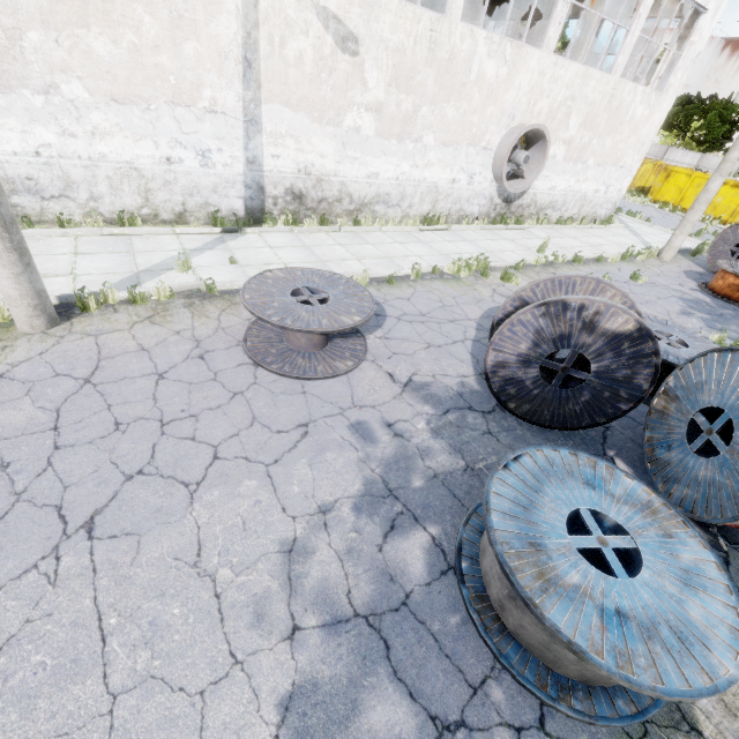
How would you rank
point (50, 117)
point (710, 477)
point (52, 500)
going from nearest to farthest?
point (52, 500) → point (710, 477) → point (50, 117)

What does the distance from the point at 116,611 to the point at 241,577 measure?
37.7 inches

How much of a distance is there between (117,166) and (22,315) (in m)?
4.95

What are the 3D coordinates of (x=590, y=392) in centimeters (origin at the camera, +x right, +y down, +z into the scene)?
(302, 31, 504)

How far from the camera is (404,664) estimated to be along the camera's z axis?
9.84 feet

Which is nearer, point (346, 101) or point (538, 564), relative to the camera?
point (538, 564)

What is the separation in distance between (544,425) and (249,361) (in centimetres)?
457

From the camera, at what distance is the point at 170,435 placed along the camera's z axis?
4.38 metres

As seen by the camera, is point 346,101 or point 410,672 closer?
point 410,672

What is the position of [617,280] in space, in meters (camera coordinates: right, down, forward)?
(7.95, -2.87, 11.87)

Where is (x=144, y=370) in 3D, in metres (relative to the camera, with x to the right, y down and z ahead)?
(-3.15, 0.01, 5.18)

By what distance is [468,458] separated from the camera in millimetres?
4855

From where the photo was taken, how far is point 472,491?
4461mm

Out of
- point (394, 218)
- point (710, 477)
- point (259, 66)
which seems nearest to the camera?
point (710, 477)

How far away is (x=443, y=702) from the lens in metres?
2.85

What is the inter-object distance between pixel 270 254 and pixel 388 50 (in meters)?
6.23

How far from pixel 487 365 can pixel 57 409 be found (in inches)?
218

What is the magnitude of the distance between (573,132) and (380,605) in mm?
17788

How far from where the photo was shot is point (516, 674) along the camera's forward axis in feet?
9.90

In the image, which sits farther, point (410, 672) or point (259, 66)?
point (259, 66)

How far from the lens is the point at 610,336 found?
15.0 ft

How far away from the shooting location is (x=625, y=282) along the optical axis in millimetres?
11898

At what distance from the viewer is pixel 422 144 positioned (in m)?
11.6
